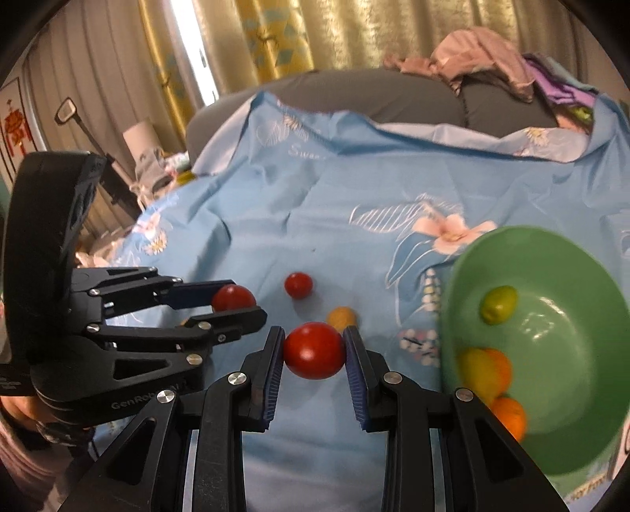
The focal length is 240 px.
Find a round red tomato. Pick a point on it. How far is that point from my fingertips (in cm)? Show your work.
Where the fingertips would meet: at (315, 336), depth ≈ 12.9 cm
Round red tomato: at (314, 347), depth ≈ 10.1 cm
Ahead = object depth − fingertip depth = 10.1 − 12.9 = -2.8 cm
Right of the fingertips ≈ -0.1 cm
Down from the fingertips ≈ -0.3 cm
Total distance = √(ahead² + right² + down²) = √((-2.8)² + (-0.1)² + (-0.3)²) = 2.8 cm
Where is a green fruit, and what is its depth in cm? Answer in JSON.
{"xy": [499, 301], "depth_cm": 16.5}
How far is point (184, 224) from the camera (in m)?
0.409
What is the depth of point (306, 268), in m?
0.281
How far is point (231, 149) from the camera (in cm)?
55.4
